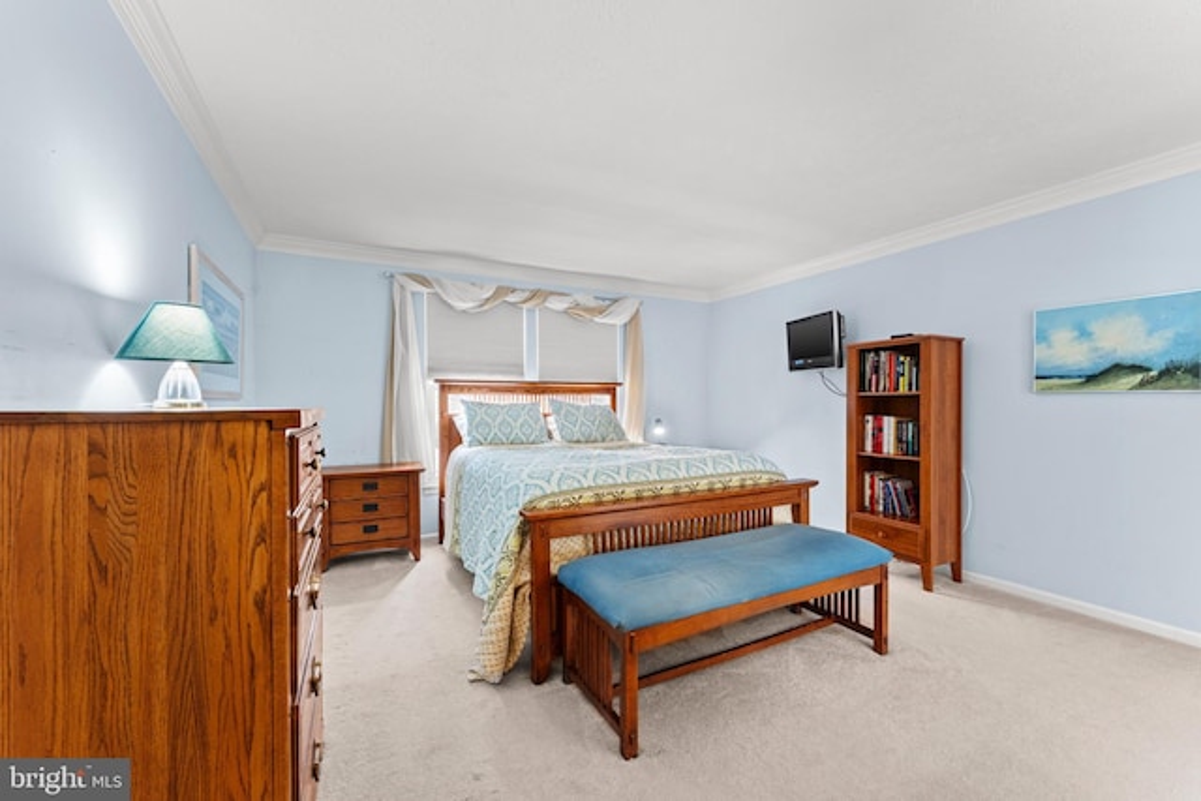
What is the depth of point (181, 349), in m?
1.354
